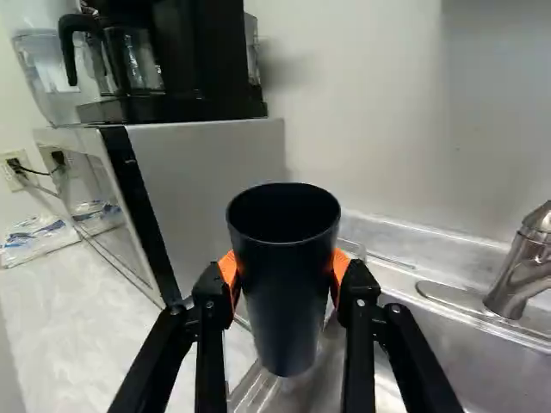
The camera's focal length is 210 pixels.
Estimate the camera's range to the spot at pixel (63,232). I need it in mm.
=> Somewhere near 579 mm.
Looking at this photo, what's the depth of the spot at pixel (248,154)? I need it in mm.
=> Close to 421 mm.
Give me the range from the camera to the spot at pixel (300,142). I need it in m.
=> I'd say 0.561 m.
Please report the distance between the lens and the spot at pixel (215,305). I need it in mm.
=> About 121 mm from the camera.
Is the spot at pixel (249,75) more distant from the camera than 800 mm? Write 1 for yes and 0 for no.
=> 0
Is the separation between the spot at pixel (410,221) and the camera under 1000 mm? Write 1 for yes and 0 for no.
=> 1
